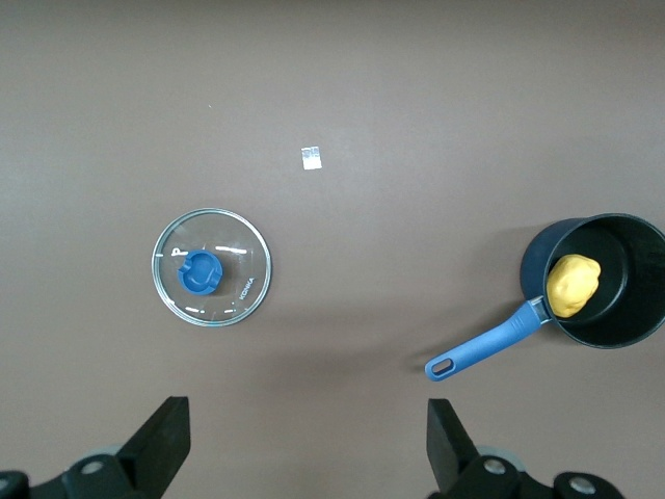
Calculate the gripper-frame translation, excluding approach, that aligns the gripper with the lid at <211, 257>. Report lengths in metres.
It needs 0.152 m to the left and 0.026 m up.
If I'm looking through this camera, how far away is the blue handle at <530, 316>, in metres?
About 0.499 m from the camera.
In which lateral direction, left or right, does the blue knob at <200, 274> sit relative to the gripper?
left
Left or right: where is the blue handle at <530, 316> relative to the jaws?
Right, I think.
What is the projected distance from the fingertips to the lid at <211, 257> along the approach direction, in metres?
0.363 m.
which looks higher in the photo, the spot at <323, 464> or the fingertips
The fingertips are higher in the photo.
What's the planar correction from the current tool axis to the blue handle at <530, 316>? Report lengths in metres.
To line the gripper up with the blue handle at <530, 316> in its own frame, it should move 0.252 m to the right and 0.045 m down.
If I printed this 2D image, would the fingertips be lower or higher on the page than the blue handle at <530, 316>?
In the 2D image, the fingertips appear lower than the blue handle at <530, 316>.
